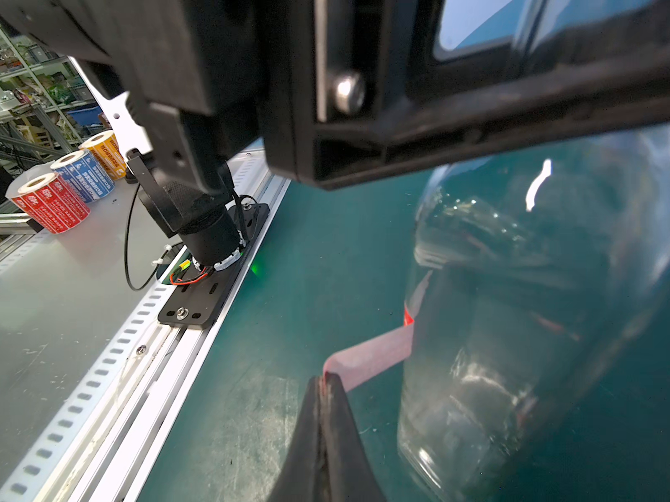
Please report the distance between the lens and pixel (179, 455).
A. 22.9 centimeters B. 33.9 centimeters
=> A. 22.9 centimeters
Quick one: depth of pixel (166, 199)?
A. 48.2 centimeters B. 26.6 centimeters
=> B. 26.6 centimeters
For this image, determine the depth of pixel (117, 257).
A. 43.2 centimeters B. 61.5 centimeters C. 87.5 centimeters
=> A. 43.2 centimeters
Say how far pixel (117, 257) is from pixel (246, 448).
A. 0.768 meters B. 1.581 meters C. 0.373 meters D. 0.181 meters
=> C. 0.373 meters
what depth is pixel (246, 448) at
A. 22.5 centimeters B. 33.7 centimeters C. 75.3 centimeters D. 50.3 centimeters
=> A. 22.5 centimeters
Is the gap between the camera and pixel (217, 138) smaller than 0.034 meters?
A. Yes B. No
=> B. No
